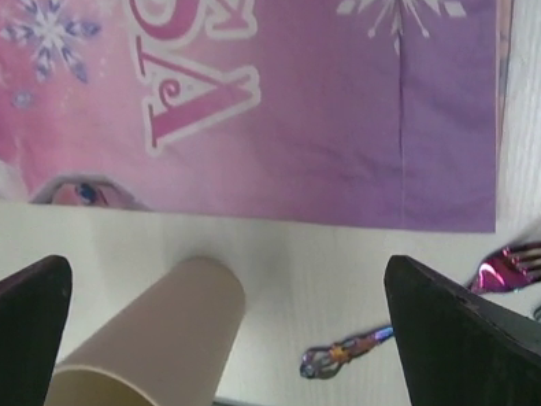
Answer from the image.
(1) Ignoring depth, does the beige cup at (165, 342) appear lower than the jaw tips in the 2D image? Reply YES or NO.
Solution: YES.
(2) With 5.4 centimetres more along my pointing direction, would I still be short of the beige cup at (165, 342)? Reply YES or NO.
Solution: NO
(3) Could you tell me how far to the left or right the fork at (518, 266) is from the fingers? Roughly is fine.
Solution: Just about 16 centimetres to the right.
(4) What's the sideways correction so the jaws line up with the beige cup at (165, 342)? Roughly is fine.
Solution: I'd say 4 centimetres to the left.
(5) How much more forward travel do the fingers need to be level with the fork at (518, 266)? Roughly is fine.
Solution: Around 7 centimetres to go.
